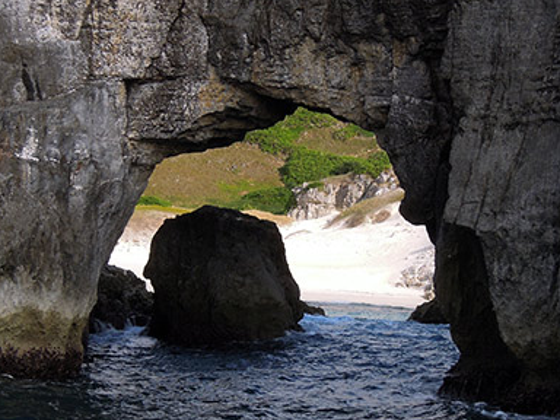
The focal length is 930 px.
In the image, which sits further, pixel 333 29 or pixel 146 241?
pixel 146 241

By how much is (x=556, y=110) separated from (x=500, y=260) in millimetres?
2248

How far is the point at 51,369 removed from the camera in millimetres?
14897

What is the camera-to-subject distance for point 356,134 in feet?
213

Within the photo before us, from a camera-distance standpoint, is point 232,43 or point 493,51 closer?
point 493,51

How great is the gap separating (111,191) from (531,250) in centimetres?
719

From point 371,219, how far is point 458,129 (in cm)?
3046

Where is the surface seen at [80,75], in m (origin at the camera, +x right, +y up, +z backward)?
(-3.42, 2.32, -15.94)

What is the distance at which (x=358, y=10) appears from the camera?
15.7 m

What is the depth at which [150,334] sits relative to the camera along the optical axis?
22.7 m

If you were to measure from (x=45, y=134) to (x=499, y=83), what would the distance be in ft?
23.9

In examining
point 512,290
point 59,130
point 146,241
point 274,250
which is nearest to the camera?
point 512,290

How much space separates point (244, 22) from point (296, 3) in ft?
3.22

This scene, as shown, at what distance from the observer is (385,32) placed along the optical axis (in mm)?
15647

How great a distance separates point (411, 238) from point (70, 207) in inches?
1062

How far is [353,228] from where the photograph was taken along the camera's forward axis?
4438cm

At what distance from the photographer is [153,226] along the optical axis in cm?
4287

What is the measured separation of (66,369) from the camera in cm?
1516

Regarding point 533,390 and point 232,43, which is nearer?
point 533,390

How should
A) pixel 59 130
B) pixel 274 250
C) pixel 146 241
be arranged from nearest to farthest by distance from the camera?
pixel 59 130 < pixel 274 250 < pixel 146 241

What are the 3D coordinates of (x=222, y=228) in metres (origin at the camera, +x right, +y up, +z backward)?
(-1.36, -0.43, -21.97)

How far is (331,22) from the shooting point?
15.9 m

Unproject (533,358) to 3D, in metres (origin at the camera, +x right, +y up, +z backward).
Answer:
(3.53, -2.07, -12.97)
